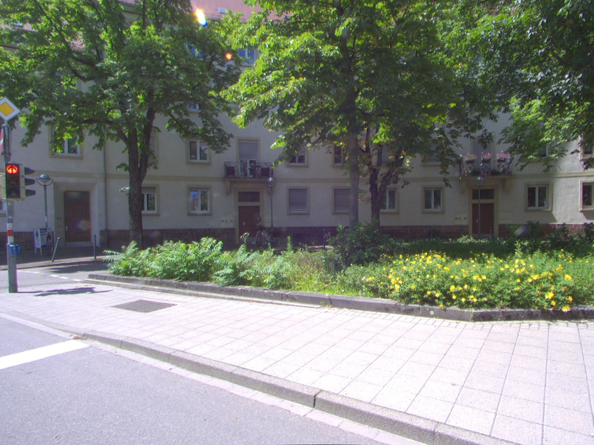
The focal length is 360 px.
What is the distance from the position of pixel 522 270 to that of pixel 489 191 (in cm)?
2188

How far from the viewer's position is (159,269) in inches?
355

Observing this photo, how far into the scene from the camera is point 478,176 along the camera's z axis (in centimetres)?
2217

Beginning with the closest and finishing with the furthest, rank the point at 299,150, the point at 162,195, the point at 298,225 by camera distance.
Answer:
the point at 299,150, the point at 162,195, the point at 298,225

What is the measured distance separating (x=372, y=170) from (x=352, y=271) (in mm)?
14524

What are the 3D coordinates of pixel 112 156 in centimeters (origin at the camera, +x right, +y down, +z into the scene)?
(-1040, -360, 2148)

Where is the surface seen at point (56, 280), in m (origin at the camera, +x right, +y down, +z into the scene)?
(-6.85, 1.61, 10.89)

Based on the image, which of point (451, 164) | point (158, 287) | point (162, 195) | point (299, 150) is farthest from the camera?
point (162, 195)

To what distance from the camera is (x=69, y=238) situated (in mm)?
21264

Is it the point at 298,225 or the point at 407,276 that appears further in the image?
the point at 298,225

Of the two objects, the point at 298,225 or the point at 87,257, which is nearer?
the point at 87,257

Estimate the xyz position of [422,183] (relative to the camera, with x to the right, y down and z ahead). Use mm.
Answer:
(8343, -2484, 23719)

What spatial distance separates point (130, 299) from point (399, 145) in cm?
700

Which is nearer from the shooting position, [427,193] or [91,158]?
[91,158]

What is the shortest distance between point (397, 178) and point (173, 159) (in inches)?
524

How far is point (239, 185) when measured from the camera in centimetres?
2351

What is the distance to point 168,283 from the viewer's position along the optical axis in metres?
8.48

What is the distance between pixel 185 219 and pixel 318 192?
851cm

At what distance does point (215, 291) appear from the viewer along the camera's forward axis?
754cm

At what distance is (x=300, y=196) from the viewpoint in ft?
79.5

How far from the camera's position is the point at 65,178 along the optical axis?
67.4 ft

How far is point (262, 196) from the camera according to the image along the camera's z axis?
23766mm

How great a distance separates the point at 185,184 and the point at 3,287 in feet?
43.5
